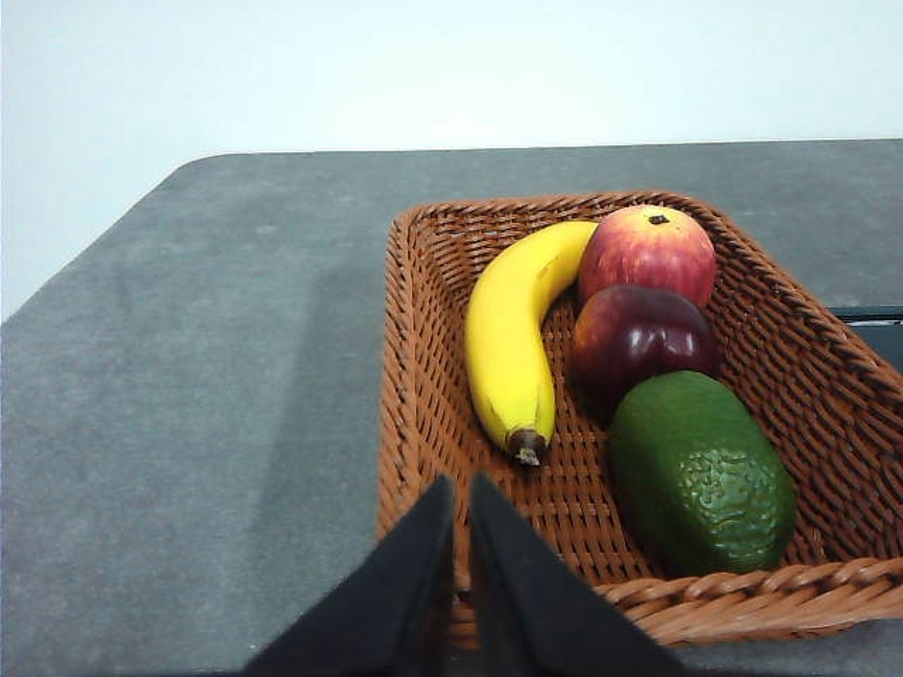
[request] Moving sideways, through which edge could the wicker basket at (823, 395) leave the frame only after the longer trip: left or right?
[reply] Left.
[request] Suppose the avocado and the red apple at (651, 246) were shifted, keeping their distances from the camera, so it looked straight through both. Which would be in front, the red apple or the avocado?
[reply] The avocado.
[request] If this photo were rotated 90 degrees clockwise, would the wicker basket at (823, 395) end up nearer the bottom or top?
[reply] Bottom.
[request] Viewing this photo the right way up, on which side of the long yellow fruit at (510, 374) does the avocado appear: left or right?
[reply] Right.
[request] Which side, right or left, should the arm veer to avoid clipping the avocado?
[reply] Left.
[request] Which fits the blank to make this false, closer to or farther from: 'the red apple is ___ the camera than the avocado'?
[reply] Closer to.
